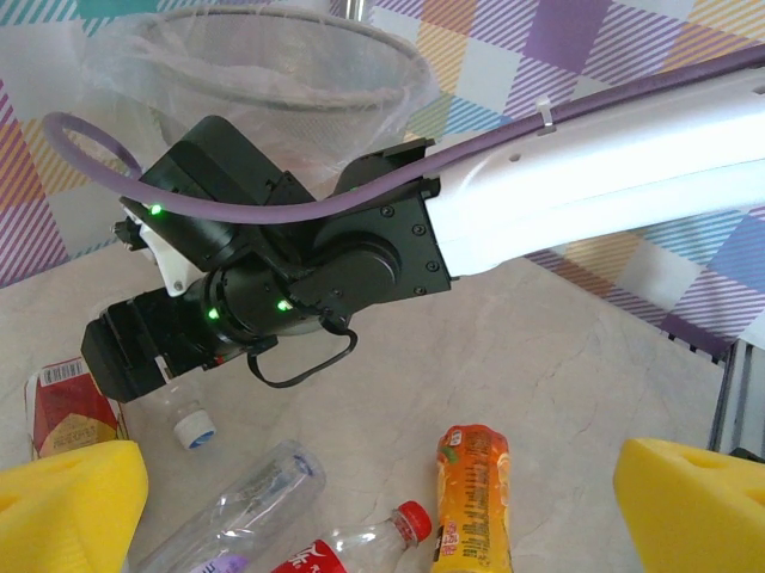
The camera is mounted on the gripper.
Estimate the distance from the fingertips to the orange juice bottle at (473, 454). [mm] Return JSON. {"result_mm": 325}
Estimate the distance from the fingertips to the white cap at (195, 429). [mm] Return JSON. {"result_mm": 360}
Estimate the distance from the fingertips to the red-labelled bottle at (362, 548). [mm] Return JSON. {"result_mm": 331}
